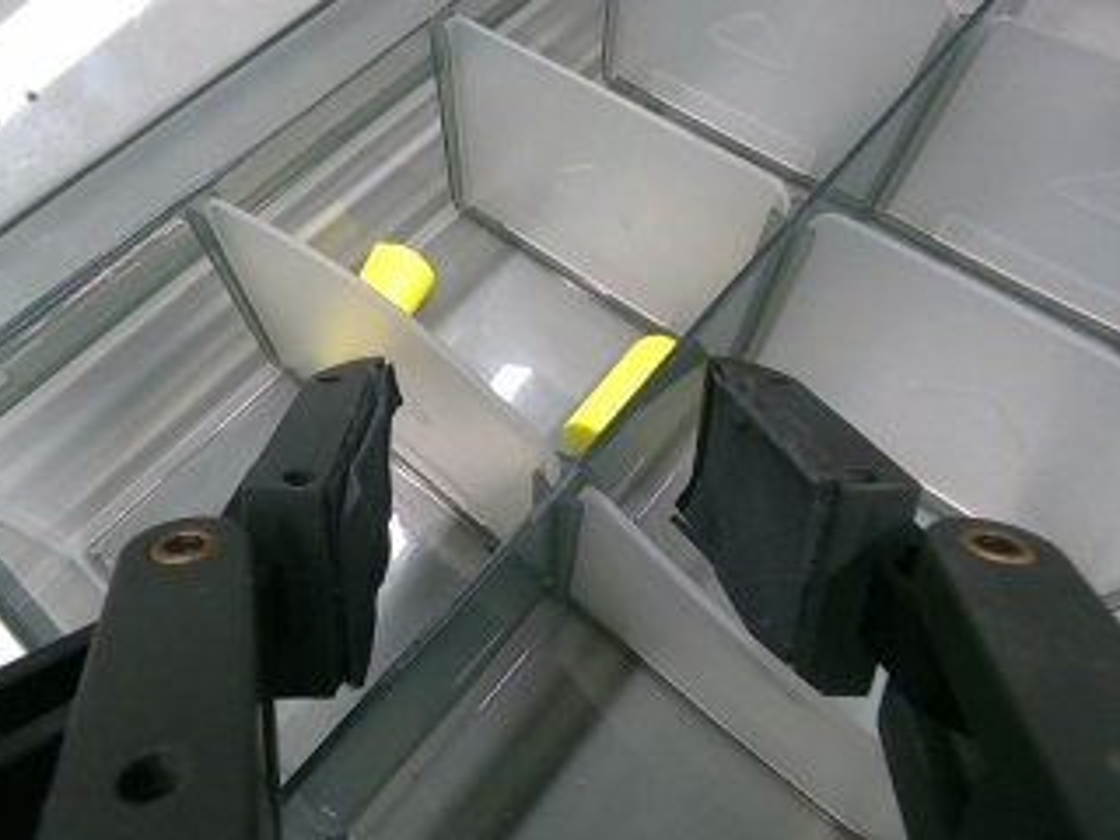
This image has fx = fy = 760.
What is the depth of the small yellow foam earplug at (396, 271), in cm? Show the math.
True size: about 1.2 cm
Edges: (371, 252), (424, 292)
Size in pixels = sqrt((424 - 371)^2 + (292 - 252)^2) = 66 px
Depth = focal length * true size / size in pixels = 760 * 1.2 / 66 = 13.8 cm
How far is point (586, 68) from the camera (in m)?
0.17
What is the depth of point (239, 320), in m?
0.13
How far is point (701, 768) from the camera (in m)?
0.10
